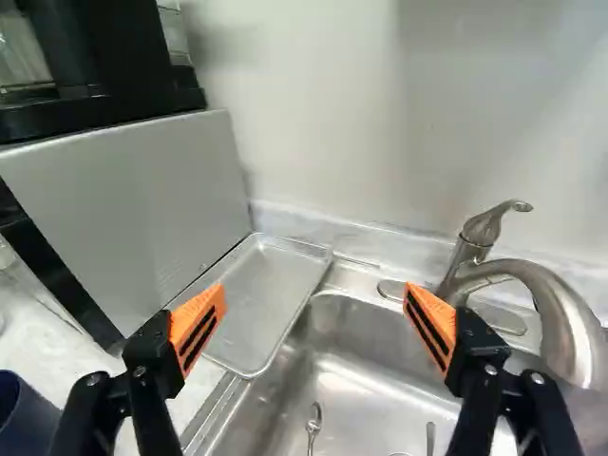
Query: Between the spot at (432, 401) and the spot at (174, 62), which is further from where the shot was taken?
Result: Probably the spot at (432, 401).
Query: So how far away from us is the spot at (365, 172) in this picture? A rough figure will do.
Result: That's 48cm.
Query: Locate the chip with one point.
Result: No chip in view, so I can't say.
